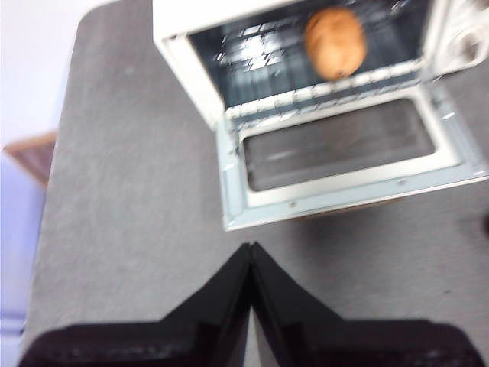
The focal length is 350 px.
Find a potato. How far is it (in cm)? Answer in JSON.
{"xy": [335, 43], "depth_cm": 38.0}
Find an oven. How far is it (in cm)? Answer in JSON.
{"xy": [309, 144], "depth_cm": 48.1}
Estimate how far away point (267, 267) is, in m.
0.11
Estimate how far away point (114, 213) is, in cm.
51.2
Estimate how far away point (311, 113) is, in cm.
45.8
